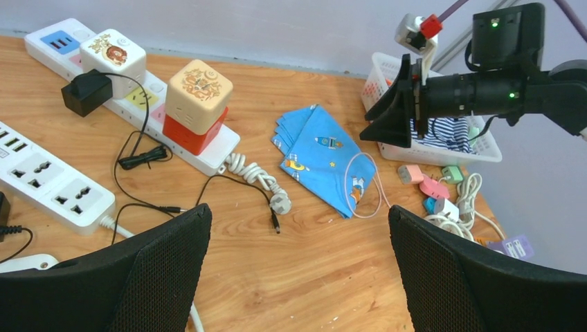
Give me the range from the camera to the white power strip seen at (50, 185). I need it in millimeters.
about 319 mm
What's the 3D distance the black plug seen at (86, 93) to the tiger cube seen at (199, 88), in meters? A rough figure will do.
about 0.14 m
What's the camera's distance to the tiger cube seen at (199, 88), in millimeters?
about 330 mm
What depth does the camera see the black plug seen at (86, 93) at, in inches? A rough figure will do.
about 14 in
